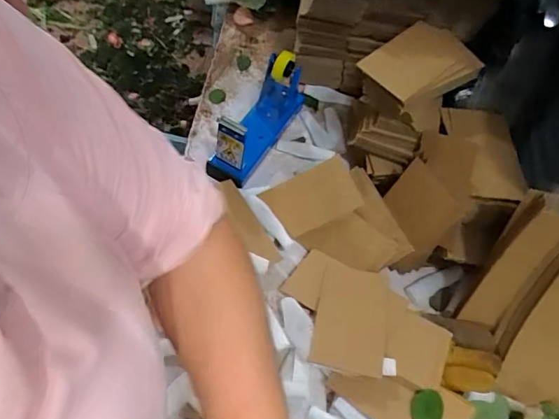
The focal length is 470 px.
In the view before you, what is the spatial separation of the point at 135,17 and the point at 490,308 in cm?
243.2

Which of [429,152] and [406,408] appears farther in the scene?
[429,152]

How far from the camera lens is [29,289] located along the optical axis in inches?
7.87

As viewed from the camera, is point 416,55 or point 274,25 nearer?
point 416,55

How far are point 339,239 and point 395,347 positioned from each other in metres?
0.16

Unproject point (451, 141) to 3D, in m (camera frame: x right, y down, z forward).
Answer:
(0.218, -0.087, 0.603)

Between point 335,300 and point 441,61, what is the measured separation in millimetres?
349

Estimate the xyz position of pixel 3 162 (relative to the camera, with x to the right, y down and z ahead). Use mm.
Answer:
(-116, -20, 190)

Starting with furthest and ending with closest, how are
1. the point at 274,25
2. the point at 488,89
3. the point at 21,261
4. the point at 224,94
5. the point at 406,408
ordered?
the point at 274,25
the point at 224,94
the point at 488,89
the point at 406,408
the point at 21,261

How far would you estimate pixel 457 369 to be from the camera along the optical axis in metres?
0.57

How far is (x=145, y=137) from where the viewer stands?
0.30 m

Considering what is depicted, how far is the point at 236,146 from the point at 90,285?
0.43 m

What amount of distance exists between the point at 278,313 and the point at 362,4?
18.78 inches

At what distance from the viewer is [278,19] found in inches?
40.28

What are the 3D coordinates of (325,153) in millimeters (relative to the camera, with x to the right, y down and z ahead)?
(75, -92, 763)

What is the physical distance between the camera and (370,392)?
0.54 meters

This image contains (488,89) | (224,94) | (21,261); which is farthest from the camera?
(224,94)

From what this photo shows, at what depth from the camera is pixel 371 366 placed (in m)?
0.54

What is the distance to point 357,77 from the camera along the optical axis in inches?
32.94

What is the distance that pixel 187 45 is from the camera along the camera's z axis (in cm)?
254.5

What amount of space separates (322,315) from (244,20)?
2.199 feet

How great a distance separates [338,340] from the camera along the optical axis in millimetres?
565

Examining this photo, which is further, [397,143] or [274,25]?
[274,25]
